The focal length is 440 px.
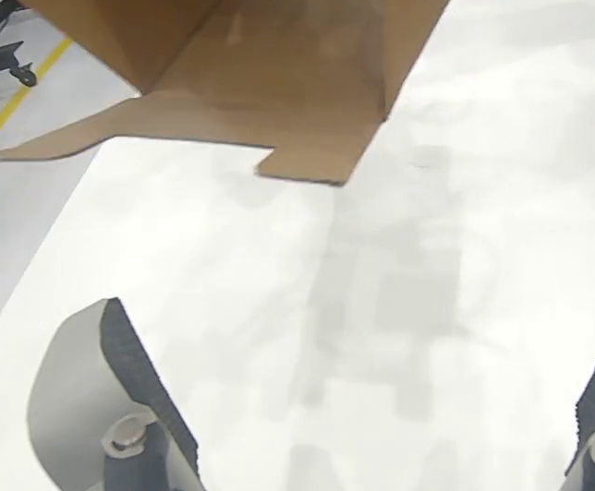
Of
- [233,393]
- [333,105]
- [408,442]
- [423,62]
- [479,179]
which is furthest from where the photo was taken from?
[423,62]

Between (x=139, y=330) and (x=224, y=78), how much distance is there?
19.5 centimetres

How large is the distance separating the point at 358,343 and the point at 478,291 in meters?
0.079

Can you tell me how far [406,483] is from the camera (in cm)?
19.0

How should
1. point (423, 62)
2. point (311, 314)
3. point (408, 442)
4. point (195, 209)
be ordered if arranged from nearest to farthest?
point (408, 442)
point (311, 314)
point (195, 209)
point (423, 62)

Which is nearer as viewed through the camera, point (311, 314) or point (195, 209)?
point (311, 314)

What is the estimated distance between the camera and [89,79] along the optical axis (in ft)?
7.452

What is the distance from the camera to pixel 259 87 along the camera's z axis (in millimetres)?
152

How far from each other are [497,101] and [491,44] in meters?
0.101

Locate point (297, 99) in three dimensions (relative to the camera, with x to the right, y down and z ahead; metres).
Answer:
(0.000, -0.045, 0.146)

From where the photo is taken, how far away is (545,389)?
0.662 feet

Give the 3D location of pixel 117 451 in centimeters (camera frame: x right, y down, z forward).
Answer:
(-3.1, 3.5, 7.7)

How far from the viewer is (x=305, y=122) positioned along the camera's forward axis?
134 millimetres

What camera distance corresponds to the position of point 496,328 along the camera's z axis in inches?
9.18

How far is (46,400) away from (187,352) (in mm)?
196

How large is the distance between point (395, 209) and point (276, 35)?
17.1 cm

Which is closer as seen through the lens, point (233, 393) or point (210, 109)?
point (210, 109)

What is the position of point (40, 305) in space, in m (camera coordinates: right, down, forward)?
(-0.179, 0.043, 0.338)

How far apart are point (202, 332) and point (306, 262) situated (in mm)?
80

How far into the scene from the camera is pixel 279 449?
0.720ft

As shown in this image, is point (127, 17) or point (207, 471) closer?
point (127, 17)

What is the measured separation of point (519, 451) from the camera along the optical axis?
0.184 m

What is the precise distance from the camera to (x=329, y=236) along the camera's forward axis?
0.315m
